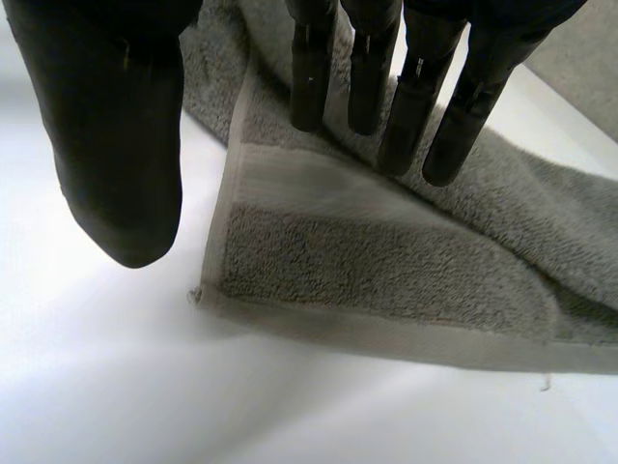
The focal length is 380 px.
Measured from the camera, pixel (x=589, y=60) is 63.3 cm away.
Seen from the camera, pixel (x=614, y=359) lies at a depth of 22.6 cm.
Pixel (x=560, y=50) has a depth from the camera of 66.7 cm.
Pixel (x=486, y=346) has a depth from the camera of 21.3 cm.
